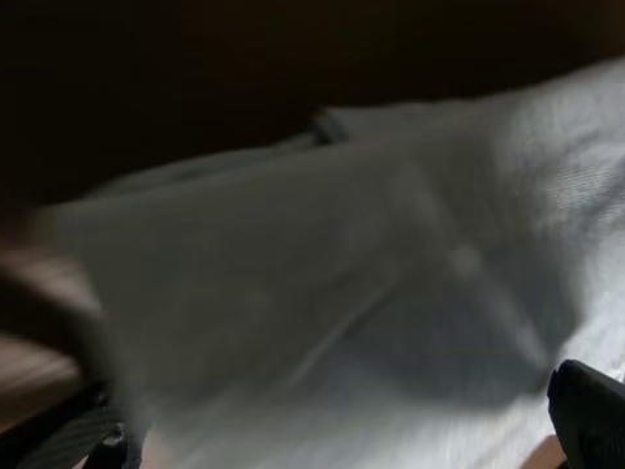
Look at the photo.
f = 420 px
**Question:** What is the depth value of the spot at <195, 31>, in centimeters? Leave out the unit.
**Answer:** 7.9

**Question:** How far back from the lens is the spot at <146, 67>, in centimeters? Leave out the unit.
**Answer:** 7.8

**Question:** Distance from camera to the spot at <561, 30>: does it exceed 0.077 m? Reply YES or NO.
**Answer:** YES

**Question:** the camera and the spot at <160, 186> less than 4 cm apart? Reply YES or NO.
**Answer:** NO

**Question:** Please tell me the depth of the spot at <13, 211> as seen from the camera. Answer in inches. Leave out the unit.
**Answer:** 3.1

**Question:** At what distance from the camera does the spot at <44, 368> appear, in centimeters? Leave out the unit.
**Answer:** 9.1

